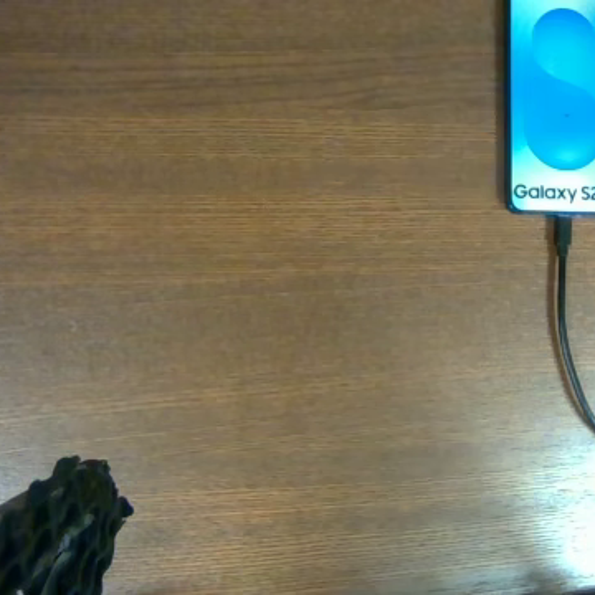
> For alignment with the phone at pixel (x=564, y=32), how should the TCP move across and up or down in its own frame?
11.8 cm right, 7.5 cm up.
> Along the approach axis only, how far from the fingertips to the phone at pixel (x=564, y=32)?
Approx. 30.2 cm.
